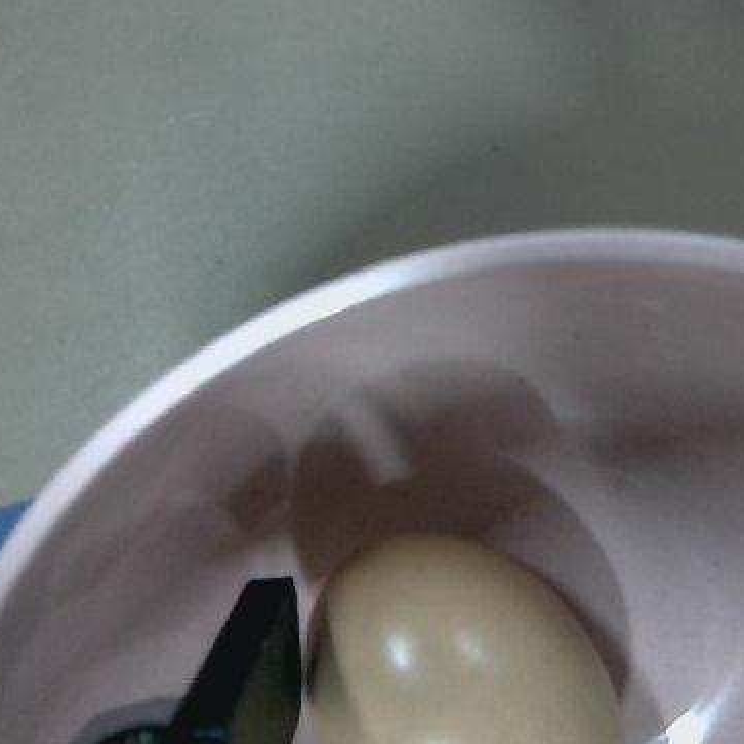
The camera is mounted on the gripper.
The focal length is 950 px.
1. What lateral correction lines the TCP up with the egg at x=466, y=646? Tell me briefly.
Roughly 0.017 m to the left for the egg at x=466, y=646.
